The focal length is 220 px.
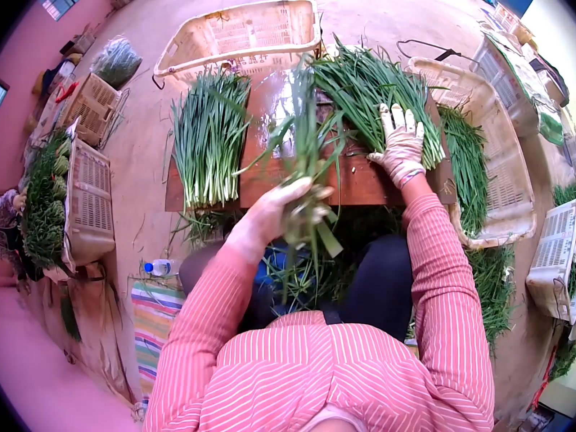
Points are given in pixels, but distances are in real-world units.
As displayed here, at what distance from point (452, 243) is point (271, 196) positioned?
287mm

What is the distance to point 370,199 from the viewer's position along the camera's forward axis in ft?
1.526

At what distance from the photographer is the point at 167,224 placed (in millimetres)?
920

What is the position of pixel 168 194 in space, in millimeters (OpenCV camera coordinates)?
(-342, -61, 563)

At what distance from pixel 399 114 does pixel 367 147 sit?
11.6cm

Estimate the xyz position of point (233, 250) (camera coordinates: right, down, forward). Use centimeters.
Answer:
(-8.1, 5.1, 31.8)

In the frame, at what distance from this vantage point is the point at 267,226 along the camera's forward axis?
0.328 meters

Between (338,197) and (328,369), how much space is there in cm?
35.7

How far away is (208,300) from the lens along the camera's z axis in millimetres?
290

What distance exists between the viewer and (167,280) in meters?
0.877

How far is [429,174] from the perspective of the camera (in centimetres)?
45.6

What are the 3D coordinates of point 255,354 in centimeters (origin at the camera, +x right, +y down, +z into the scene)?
(-3.9, 15.9, 21.7)

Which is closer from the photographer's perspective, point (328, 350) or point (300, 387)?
point (300, 387)

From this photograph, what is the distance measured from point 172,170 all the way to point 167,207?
0.352 ft

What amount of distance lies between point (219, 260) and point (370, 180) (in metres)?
0.359

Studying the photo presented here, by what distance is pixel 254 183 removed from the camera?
503 mm

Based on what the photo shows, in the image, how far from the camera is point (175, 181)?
1.858ft

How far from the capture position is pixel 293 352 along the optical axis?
22.5cm

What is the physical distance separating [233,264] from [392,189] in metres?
0.372
